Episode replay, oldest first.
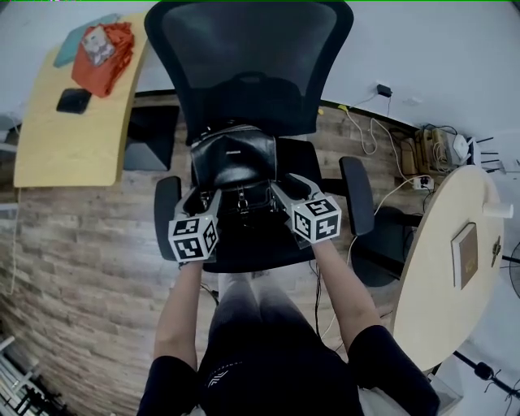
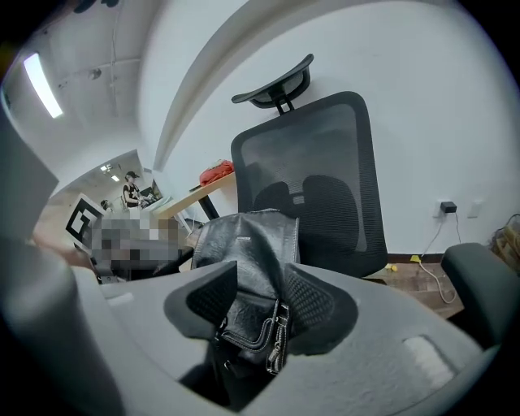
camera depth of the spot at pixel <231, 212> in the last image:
116 centimeters
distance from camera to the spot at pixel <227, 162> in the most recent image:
62 centimeters
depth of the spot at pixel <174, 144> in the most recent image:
127 centimeters
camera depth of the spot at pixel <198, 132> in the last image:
91 centimeters
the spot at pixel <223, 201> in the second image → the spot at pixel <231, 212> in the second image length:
13 centimeters
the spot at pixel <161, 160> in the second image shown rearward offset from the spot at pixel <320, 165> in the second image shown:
155 centimeters
